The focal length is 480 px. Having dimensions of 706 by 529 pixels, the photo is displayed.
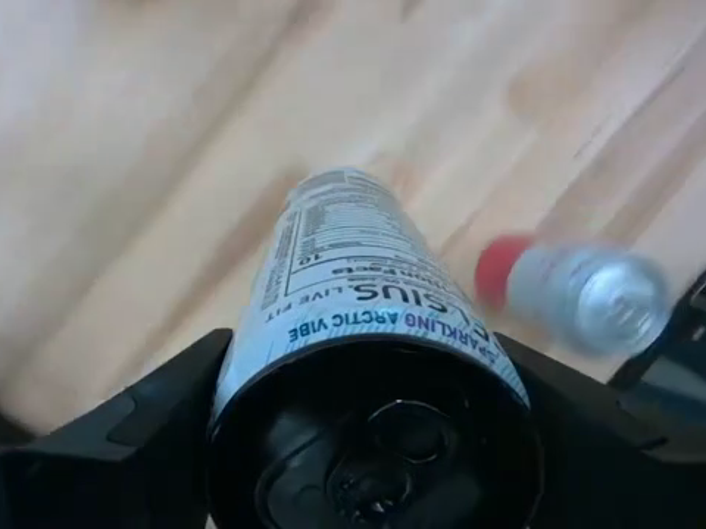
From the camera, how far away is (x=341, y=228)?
112mm

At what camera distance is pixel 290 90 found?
0.334 meters

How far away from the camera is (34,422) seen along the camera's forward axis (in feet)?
1.087

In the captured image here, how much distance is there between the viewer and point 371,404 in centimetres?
6.9

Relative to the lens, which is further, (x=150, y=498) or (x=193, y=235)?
(x=193, y=235)

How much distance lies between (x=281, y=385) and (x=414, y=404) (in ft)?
0.063

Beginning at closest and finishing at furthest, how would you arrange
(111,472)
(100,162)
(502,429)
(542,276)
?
(111,472), (502,429), (542,276), (100,162)

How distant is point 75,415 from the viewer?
0.337m

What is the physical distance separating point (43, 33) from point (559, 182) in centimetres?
38.4

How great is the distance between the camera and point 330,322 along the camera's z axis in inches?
2.75

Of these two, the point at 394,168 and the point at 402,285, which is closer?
the point at 402,285

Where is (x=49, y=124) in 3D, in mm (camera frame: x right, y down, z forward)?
(-207, -96, 307)

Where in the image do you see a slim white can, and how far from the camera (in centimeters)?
(356, 287), 7.9 centimeters

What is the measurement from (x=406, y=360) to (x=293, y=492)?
27mm

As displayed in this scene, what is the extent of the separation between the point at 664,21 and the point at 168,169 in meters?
0.384

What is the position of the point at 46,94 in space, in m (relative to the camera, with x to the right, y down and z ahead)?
(-0.208, -0.115, 0.304)

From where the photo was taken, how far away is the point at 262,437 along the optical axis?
0.070 meters

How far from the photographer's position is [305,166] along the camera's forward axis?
34.3cm
